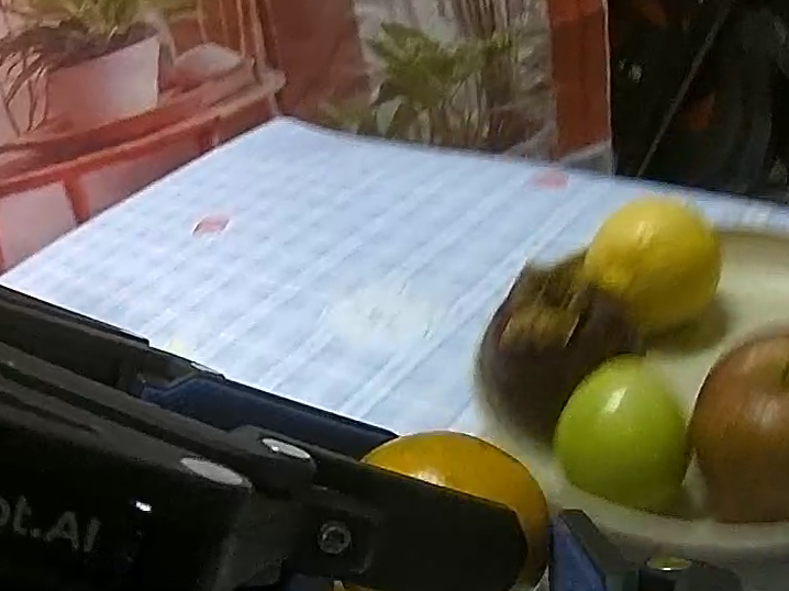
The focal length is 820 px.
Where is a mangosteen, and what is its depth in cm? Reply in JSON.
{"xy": [554, 327], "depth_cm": 27.3}
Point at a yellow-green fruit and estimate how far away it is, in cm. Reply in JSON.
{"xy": [652, 253], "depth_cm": 31.5}
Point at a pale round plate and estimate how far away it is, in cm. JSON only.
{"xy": [780, 282], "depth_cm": 34.3}
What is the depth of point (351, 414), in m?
0.338
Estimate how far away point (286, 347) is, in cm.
38.9
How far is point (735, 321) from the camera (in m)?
0.334
